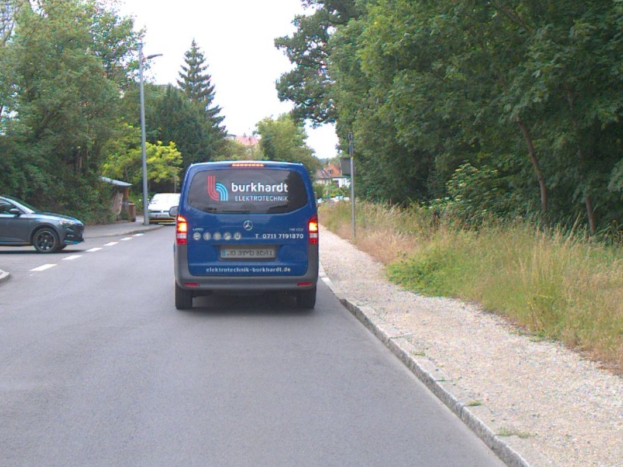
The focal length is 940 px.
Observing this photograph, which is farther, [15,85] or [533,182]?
[15,85]

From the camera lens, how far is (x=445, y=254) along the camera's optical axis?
591 inches

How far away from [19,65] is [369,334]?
83.2 ft

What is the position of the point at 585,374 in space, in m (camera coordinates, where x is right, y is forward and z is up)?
(2.10, 7.55, -1.03)

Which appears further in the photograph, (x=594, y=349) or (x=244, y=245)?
(x=244, y=245)

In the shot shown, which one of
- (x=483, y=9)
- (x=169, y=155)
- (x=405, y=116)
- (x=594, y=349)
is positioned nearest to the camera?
(x=594, y=349)

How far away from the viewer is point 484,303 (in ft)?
39.6

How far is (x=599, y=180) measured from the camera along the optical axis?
18632 millimetres

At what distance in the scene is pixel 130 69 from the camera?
4153cm

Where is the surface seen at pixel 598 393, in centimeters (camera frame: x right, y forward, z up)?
(200, 688, -106)

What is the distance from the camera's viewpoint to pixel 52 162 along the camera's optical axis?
37.2 meters

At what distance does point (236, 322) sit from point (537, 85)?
31.3 ft

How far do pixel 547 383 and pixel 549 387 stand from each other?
0.11 m

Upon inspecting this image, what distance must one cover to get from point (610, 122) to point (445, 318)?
1026 cm

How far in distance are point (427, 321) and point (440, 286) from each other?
372cm

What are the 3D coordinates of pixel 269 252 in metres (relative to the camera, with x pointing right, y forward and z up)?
(-0.52, 11.64, -0.22)

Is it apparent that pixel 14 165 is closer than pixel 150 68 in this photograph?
Yes

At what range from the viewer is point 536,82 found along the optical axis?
18981 millimetres

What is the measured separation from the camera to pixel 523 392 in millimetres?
6897

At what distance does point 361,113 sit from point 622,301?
28.1 meters

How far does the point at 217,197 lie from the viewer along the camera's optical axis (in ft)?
38.1

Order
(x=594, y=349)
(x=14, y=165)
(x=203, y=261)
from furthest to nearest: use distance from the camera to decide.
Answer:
(x=14, y=165), (x=203, y=261), (x=594, y=349)

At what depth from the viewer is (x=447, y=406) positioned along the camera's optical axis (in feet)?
22.1
